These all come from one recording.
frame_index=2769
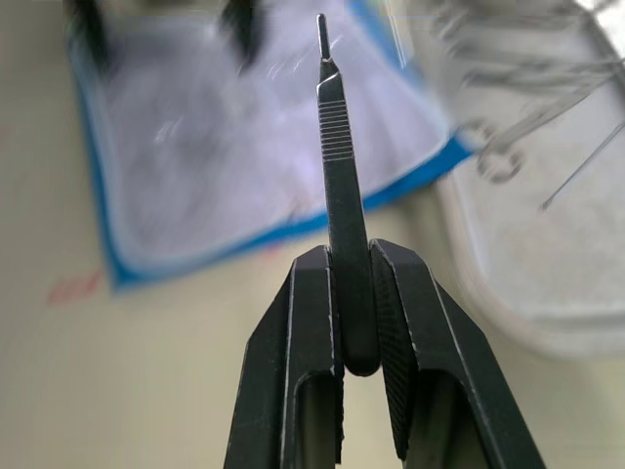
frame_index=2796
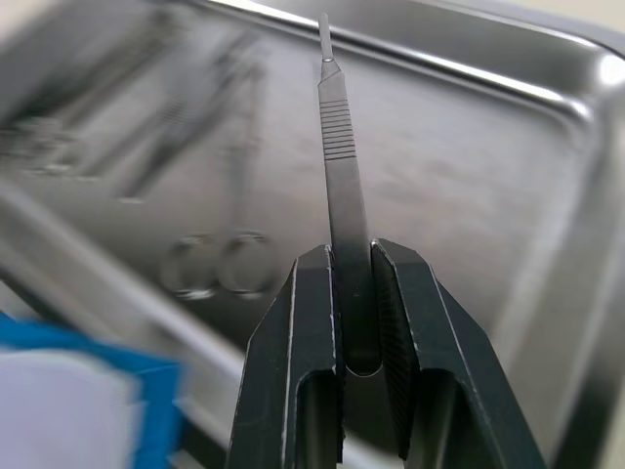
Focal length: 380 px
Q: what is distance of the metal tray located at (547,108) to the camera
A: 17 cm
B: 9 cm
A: A
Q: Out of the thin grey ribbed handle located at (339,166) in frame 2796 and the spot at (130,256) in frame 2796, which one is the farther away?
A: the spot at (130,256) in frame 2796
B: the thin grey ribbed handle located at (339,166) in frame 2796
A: A
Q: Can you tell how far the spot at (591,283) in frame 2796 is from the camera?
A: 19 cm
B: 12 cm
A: B
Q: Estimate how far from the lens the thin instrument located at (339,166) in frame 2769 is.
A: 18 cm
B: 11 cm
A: B
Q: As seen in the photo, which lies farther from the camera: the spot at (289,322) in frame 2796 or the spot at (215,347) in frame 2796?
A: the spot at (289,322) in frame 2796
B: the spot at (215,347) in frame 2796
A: B
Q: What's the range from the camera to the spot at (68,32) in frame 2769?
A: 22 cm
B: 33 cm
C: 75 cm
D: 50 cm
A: A
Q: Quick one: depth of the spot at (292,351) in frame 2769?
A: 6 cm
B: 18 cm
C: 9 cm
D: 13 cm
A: A
